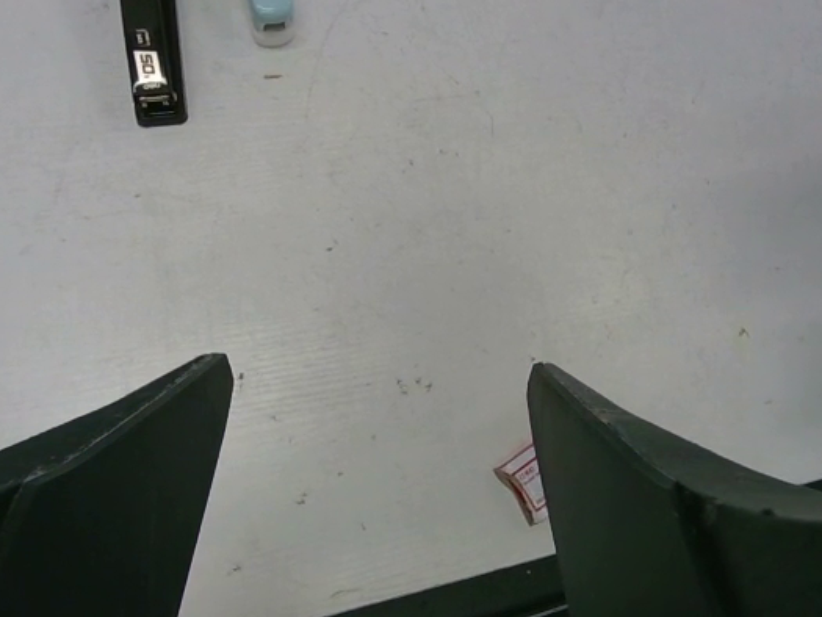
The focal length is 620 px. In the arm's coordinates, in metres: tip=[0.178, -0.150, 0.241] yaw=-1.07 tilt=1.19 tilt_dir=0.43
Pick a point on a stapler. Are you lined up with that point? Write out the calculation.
Stapler: at (147, 39)
Where the gripper would land, going straight down: (325, 446)
Error right in the picture ≈ -0.123 m
Error up in the picture ≈ 0.240 m
Picture right, in the arm's axes = (cos(yaw), sin(yaw)) = (cos(-1.07), sin(-1.07)) = (0.480, -0.877)
Picture up, in the arm's axes = (-sin(yaw), cos(yaw)) = (0.877, 0.480)
Move = error right × picture right + error up × picture up = -0.123 × (0.480, -0.877) + 0.240 × (0.877, 0.480) = (0.151, 0.223) m
Target = tip + move = (0.178, -0.150) + (0.151, 0.223) = (0.329, 0.073) m
Distance to move = √(0.151² + 0.223²) = 0.269 m
Lined up (within 0.02 m)? 0.269 ≥ 0.02, so no
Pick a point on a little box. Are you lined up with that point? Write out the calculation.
Little box: at (523, 483)
Where the gripper would land, going straight down: (325, 446)
Error right in the picture ≈ 0.117 m
Error up in the picture ≈ -0.020 m
Picture right, in the arm's axes = (cos(yaw), sin(yaw)) = (cos(-1.07), sin(-1.07)) = (0.480, -0.877)
Picture up, in the arm's axes = (-sin(yaw), cos(yaw)) = (0.877, 0.480)
Move = error right × picture right + error up × picture up = 0.117 × (0.480, -0.877) + (-0.020) × (0.877, 0.480) = (0.039, -0.112) m
Target = tip + move = (0.178, -0.150) + (0.039, -0.112) = (0.217, -0.262) m
Distance to move = √(0.039² + (-0.112)²) = 0.119 m
Lined up (within 0.02 m)? 0.119 ≥ 0.02, so no
